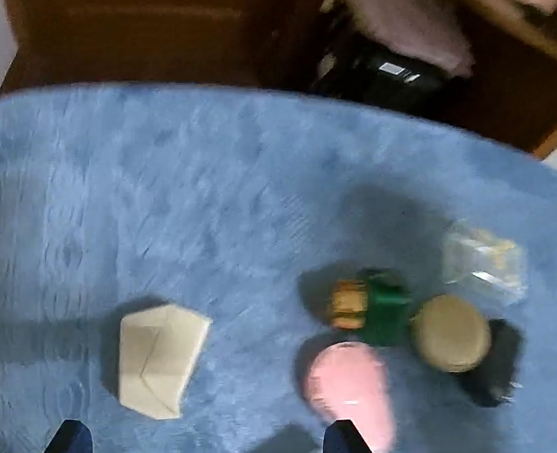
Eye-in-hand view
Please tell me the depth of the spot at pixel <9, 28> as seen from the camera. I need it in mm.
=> around 977 mm
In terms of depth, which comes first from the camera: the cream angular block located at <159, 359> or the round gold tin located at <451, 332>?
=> the cream angular block
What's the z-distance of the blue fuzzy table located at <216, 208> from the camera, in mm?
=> around 263 mm
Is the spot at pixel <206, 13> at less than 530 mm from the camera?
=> no
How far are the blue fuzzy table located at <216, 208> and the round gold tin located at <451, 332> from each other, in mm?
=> around 173 mm
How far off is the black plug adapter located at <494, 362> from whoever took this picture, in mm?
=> around 244 mm
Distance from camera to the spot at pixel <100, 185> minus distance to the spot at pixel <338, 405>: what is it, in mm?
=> around 41 mm
